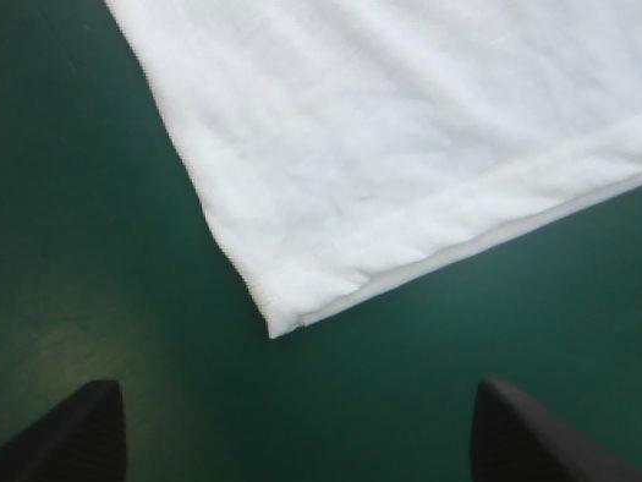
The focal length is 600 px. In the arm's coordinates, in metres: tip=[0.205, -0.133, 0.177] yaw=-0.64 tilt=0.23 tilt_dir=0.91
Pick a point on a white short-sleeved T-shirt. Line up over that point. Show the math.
White short-sleeved T-shirt: at (424, 136)
Where the gripper would land: (299, 320)
Gap right in the image ≈ 0.045 m
Gap up in the image ≈ 0.061 m
Image right, in the arm's axes = (cos(yaw), sin(yaw)) = (cos(-0.64), sin(-0.64)) = (0.802, -0.597)
Image up, in the arm's axes = (-sin(yaw), cos(yaw)) = (0.597, 0.802)
Move = gap right · image right + gap up · image up = 0.045 · (0.802, -0.597) + 0.061 · (0.597, 0.802) = (0.073, 0.022) m
Target = tip + move = (0.205, -0.133) + (0.073, 0.022) = (0.278, -0.111) m
Distance to move = √(0.073² + 0.022²) = 0.076 m
Lined up already (within 0.02 m)? 0.076 ≥ 0.02, so no
